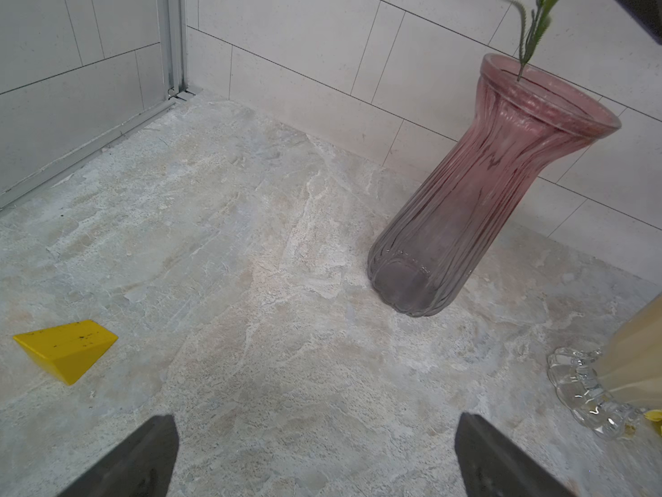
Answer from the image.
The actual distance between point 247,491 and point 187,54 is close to 58.3 centimeters.
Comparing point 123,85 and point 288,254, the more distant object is point 123,85.
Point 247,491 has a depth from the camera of 19.5 centimeters.
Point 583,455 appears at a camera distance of 28.6 centimeters.
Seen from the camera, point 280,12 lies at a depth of 44.1 centimeters.
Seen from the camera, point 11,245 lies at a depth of 25.0 centimeters.
